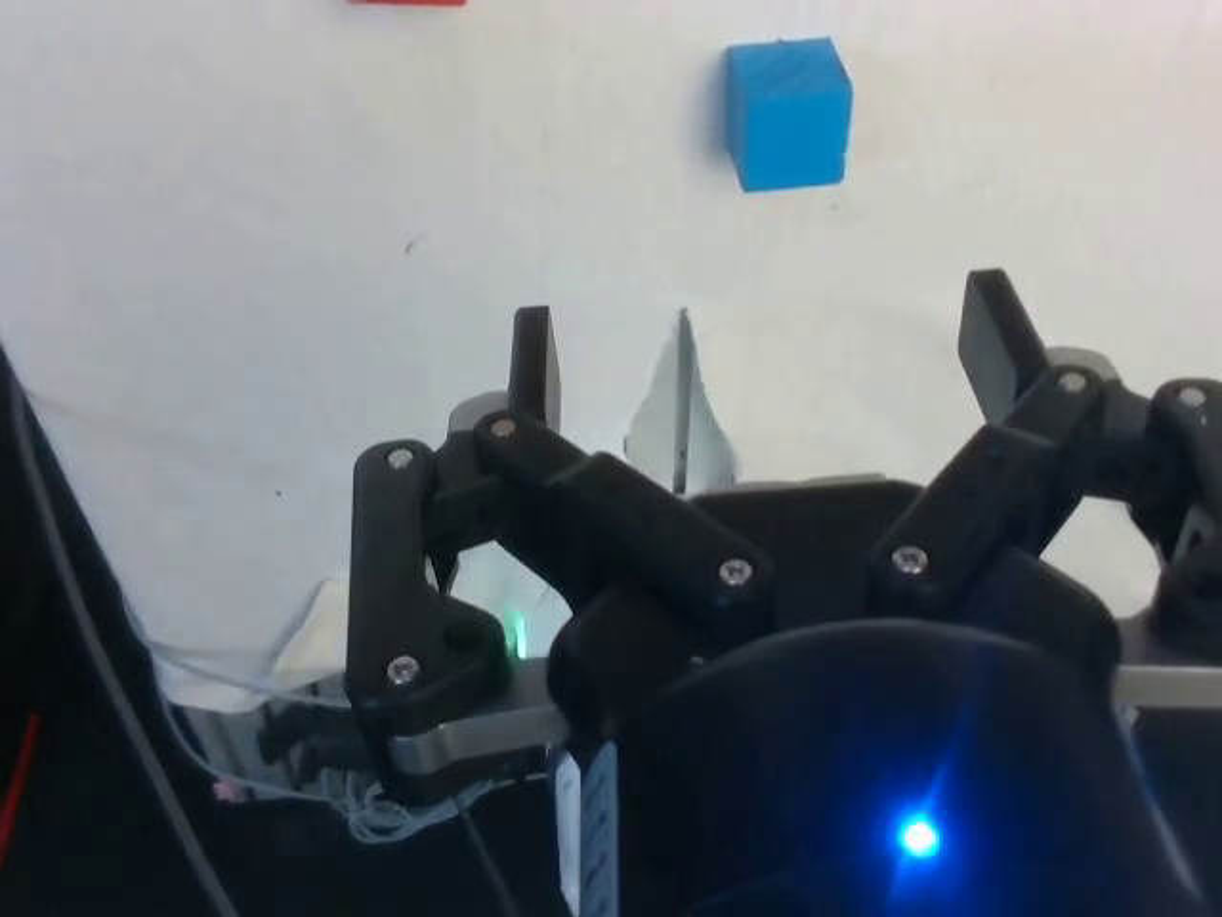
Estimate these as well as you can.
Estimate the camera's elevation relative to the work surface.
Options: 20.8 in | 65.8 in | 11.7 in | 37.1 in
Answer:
20.8 in
